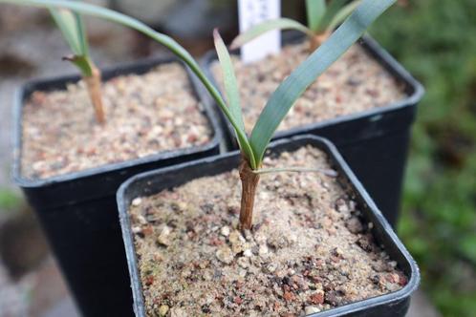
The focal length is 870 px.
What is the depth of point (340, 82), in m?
0.41
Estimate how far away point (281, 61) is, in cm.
43.3
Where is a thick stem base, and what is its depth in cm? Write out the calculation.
Position in the image: (248, 194)
Edges: (247, 229), (248, 162)
Span in the image = sqrt((248 - 247)^2 + (229 - 162)^2) = 67 px
Real span ≈ 2.4 cm
Depth = focal length * real span / span in the image = 870 * 2.4 / 67 = 31.2 cm
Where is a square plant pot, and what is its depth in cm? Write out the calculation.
Position in the image: (363, 132)
Edges: (210, 52), (405, 157)
Span in the image = sqrt((405 - 210)^2 + (157 - 52)^2) = 221 px
Real span ≈ 9.8 cm
Depth = focal length * real span / span in the image = 870 * 9.8 / 221 = 38.6 cm
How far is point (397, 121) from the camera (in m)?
0.38
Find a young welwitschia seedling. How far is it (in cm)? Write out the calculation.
Position in the image: (80, 54)
Edges: (60, 8), (104, 120)
Span in the image = sqrt((104 - 60)^2 + (120 - 8)^2) = 120 px
Real span ≈ 5.2 cm
Depth = focal length * real span / span in the image = 870 * 5.2 / 120 = 37.7 cm
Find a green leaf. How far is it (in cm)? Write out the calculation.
Position in the image: (232, 94)
Edges: (216, 29), (252, 167)
Span in the image = sqrt((252 - 216)^2 + (167 - 29)^2) = 143 px
Real span ≈ 4.9 cm
Depth = focal length * real span / span in the image = 870 * 4.9 / 143 = 29.8 cm
